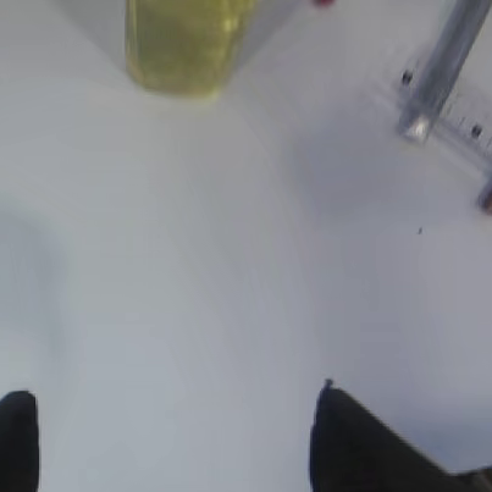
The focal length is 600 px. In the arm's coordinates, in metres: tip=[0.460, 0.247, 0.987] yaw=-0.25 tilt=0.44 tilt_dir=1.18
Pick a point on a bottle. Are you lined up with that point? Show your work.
Bottle: pixel (182, 42)
Going straight down, the gripper lands at: (144, 352)
Error right in the picture ≈ 0.015 m
Error up in the picture ≈ 0.152 m
Picture right, in the arm's axes = (cos(yaw), sin(yaw)) = (cos(-0.25), sin(-0.25)) = (0.969, -0.247)
Picture up, in the arm's axes = (-sin(yaw), cos(yaw)) = (0.247, 0.969)
Move = error right * picture right + error up * picture up = 0.015 * (0.969, -0.247) + 0.152 * (0.247, 0.969) = (0.052, 0.144) m
Target = tip + move = (0.460, 0.247) + (0.052, 0.144) = (0.512, 0.391) m
Length of the move = sqrt(0.052^2 + 0.144^2) = 0.153 m
Lined up (within 0.02 m)? 0.153 >= 0.02, so no
